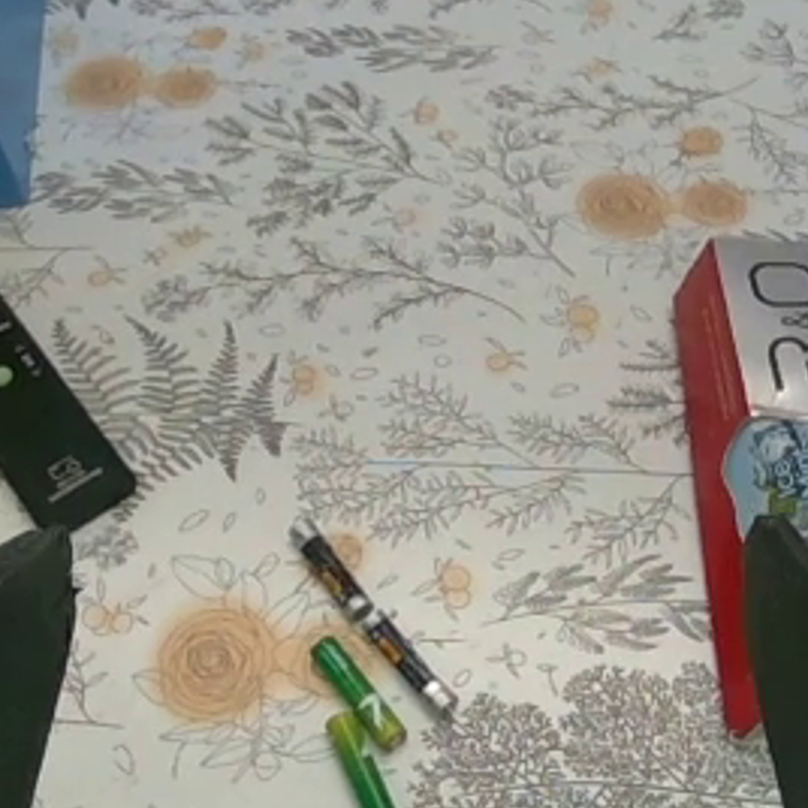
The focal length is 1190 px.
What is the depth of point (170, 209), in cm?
53.3
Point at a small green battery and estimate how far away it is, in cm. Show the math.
Location: (333, 655)
Edge pixels: (320, 644), (398, 744)
Apparent span = √((398 - 320)² + (744 - 644)²) = 127 px
Real span ≈ 4.2 cm
Distance = focal length × real span / apparent span = 1190 × 4.2 / 127 = 39.4 cm
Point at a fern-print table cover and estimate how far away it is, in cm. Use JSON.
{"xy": [393, 152], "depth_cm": 54.8}
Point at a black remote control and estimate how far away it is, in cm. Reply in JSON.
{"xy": [64, 468], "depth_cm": 44.0}
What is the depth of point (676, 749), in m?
0.387
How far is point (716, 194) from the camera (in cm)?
52.6
